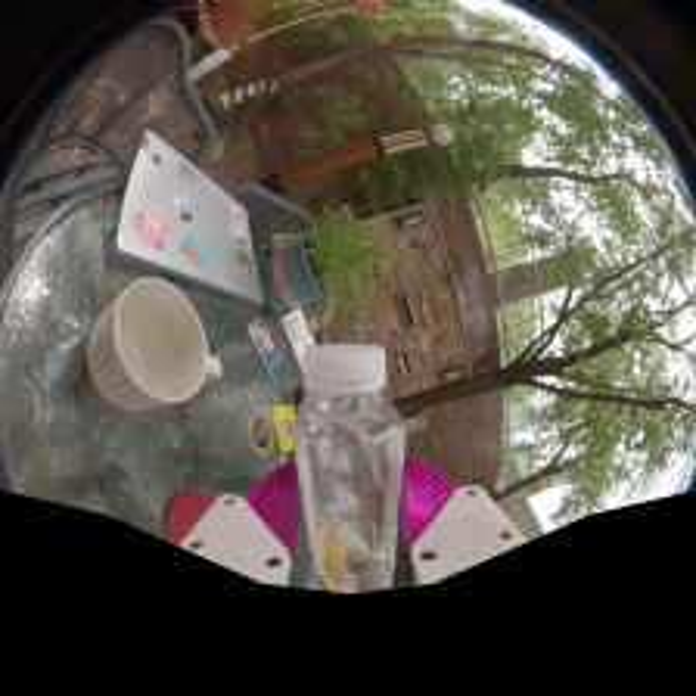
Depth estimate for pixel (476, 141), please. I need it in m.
About 2.03 m.

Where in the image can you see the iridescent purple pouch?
I can't answer that: there isn't an iridescent purple pouch in the photo.

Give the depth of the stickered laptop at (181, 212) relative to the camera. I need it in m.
Maybe 0.28 m.

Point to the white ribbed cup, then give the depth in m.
(147, 340), 0.19 m

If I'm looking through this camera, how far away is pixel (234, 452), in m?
0.30 m.

